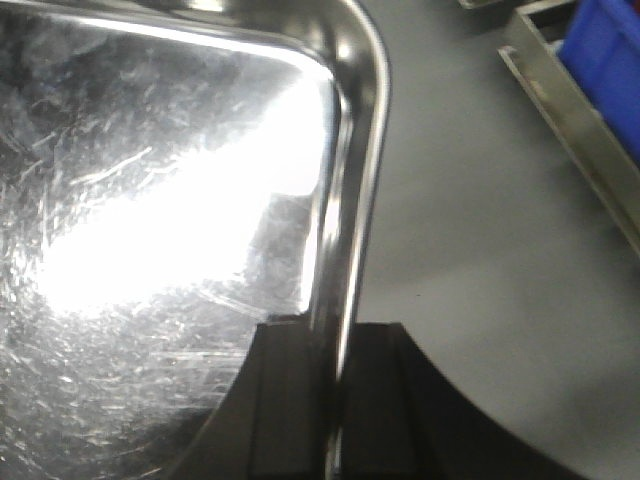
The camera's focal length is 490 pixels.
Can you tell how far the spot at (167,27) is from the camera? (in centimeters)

About 14.5 centimeters

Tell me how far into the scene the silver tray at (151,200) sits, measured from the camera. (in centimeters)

About 14.3 centimeters

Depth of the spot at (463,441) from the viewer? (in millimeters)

About 71 millimeters

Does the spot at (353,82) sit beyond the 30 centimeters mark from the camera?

No

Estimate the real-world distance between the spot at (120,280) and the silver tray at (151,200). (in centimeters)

About 2.5 centimeters

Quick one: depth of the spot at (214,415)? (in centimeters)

About 8.2 centimeters

